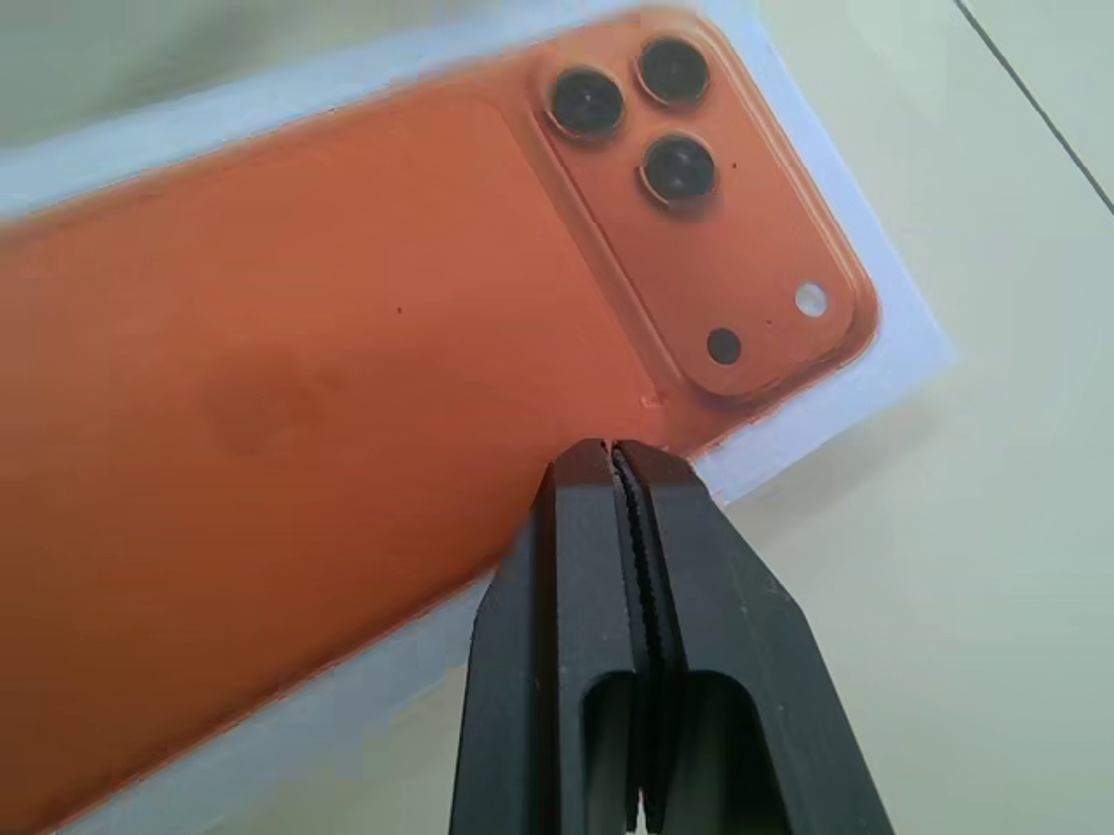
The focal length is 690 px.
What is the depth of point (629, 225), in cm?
11.0
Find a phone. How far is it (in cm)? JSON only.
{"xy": [303, 355], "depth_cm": 9.4}
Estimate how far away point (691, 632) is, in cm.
6.0
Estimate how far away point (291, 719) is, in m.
0.086
